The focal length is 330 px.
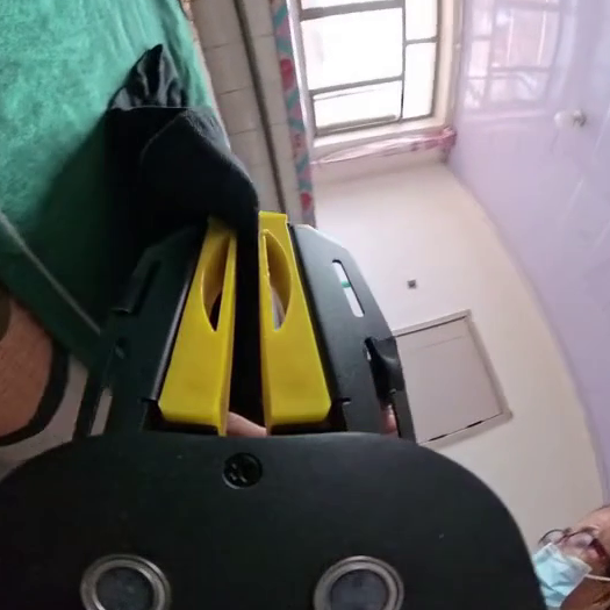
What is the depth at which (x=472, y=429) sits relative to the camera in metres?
3.923

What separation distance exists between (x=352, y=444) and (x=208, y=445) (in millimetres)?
26

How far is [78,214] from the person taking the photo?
24.3 centimetres

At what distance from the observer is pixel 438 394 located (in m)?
4.186

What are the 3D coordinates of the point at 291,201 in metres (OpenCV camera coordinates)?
(-0.106, -0.859, 2.651)

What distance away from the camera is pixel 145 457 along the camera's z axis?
2.09 inches

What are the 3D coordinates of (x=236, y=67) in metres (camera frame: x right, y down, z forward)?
(-0.386, -1.431, 1.611)

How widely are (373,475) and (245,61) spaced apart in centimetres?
215.9

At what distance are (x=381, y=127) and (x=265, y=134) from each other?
410.5 centimetres

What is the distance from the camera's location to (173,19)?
0.602m

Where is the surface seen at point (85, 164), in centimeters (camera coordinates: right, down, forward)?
(-21.9, -13.2, 25.6)

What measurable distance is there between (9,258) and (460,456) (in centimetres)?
453.4

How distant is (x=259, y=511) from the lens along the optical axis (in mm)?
51

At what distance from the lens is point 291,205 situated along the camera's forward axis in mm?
2676

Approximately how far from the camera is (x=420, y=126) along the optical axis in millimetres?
5300

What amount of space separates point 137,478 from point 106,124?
40.3 cm

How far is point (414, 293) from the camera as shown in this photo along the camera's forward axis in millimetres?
4865
